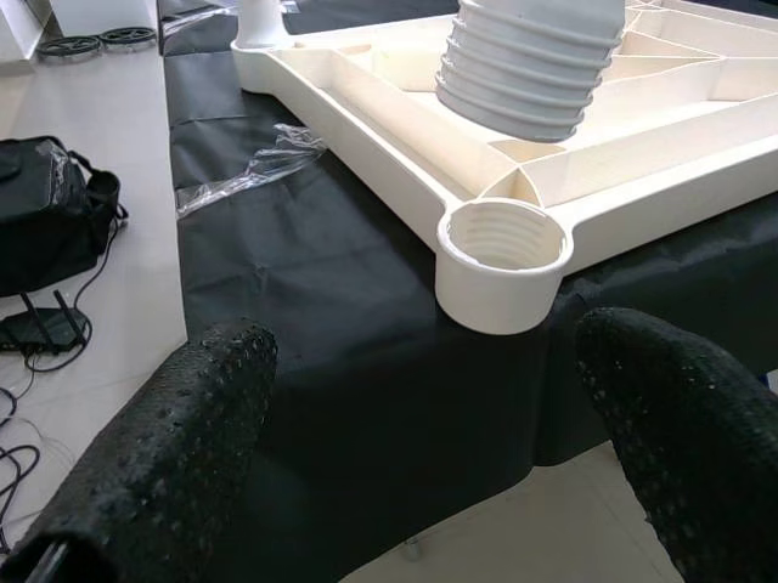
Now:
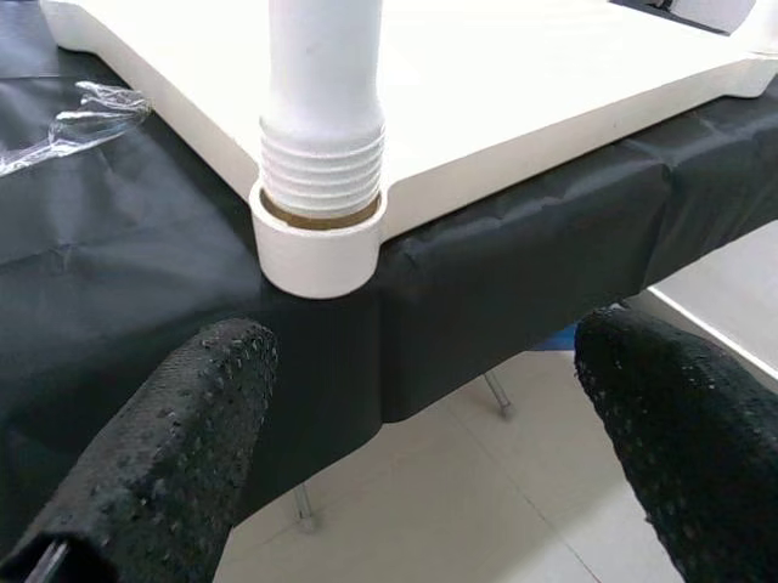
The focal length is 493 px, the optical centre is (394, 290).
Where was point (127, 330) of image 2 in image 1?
[318, 352]
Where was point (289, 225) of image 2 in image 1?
[477, 262]
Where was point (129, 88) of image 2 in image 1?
[306, 126]
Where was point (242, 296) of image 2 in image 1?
[417, 327]
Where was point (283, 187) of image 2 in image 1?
[475, 226]
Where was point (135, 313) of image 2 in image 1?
[324, 336]
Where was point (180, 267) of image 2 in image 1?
[360, 295]
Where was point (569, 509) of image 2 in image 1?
hidden
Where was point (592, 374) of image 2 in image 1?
on the gripper
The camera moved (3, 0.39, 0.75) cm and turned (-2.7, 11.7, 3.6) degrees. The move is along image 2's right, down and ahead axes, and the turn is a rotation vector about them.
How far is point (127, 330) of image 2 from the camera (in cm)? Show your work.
Same point in image 1: (318, 352)
Lens distortion: small
Without the rotation = (318, 352) rotated by (2.7, -11.7, -3.6) degrees = (214, 339)
Disparity in x = 214 − 127 = 87 px
Pixels from centre = 214 − 394 = -180 px
Depth = (focal length × move right − pixels from centre × move ahead) / disparity = (493 × 3 − (-180) × 0.75) / 87 = (1479 − (-135)) / 87 = 1614 / 87 = 18.6 cm
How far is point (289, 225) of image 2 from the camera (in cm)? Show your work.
Same point in image 1: (477, 262)
Lens distortion: small
Without the rotation = (477, 262) rotated by (2.7, -11.7, -3.6) degrees = (373, 237)
Disparity in x = 373 − 289 = 84 px
Pixels from centre = 373 − 394 = -21 px
Depth = (focal length × move right − pixels from centre × move ahead) / disparity = (493 × 3 − (-21) × 0.75) / 84 = (1479 − (-15.75)) / 84 = 1494.75 / 84 = 17.8 cm
